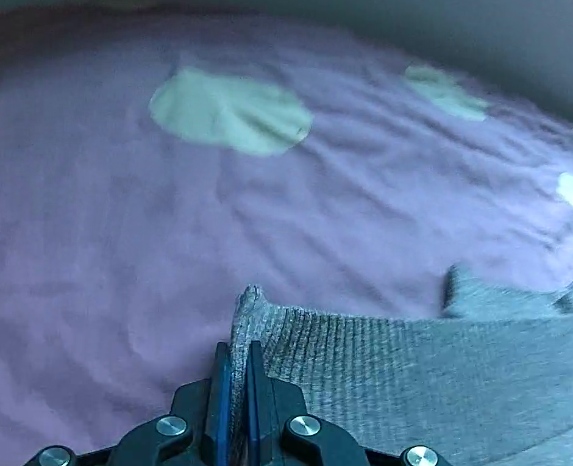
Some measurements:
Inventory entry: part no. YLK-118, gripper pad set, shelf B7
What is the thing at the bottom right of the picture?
A grey knit garment or fabric

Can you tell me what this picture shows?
A black robotic gripper is holding the edge of a grey ribbed knit fabric lying on a purple cloth with pale spots.

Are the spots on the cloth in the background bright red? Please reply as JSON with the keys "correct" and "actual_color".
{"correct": false, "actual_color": "pale green"}

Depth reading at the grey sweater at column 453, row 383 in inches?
6 inches

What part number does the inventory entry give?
YLK-118

